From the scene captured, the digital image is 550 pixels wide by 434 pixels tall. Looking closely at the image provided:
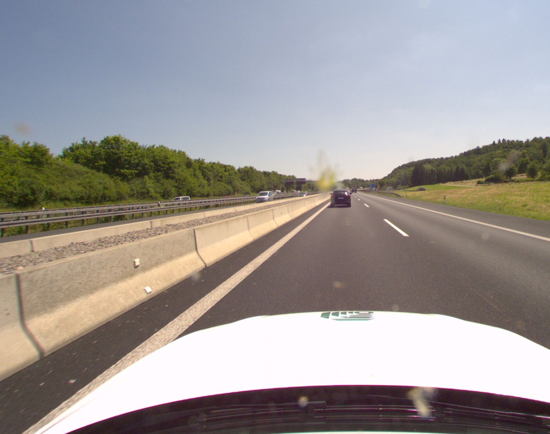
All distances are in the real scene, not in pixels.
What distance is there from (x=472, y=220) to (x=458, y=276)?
1034 cm

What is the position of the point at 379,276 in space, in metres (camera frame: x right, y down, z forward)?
(1.84, 1.02, 5.46)

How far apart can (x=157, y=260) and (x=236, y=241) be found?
3.54 meters

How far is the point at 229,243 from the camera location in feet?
28.3

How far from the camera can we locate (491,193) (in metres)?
30.0

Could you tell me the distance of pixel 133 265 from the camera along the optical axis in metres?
5.13

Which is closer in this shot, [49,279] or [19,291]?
[19,291]

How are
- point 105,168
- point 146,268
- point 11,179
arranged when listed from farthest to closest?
point 105,168 → point 11,179 → point 146,268

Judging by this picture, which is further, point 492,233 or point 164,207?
point 164,207

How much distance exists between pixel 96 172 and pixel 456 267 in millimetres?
74501

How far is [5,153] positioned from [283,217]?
184ft

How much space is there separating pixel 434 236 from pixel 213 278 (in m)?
7.00

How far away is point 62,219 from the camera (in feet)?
80.6

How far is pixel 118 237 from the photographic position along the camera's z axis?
8.03 meters

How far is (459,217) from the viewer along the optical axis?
14735mm

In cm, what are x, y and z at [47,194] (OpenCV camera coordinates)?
(-3156, -362, 5465)

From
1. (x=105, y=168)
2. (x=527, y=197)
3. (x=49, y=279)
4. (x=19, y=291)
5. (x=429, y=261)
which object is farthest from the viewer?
(x=105, y=168)

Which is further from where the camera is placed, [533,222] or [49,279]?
[533,222]

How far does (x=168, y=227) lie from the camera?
9961 millimetres

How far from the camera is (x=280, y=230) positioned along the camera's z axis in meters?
12.8

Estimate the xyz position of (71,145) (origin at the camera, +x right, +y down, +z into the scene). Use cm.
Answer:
(-4079, -1518, 7701)

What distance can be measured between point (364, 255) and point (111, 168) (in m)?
73.4

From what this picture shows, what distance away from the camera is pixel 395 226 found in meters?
12.4
